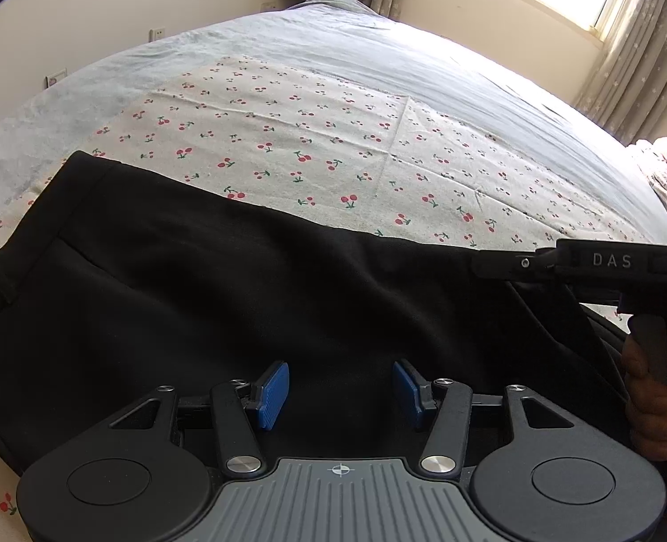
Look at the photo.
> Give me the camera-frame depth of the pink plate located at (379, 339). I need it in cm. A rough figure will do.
I can't tell, because I don't see any pink plate.
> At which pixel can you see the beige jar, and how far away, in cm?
I can't tell, because I don't see any beige jar.
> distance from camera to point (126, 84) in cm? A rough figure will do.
Maybe 32 centimeters.
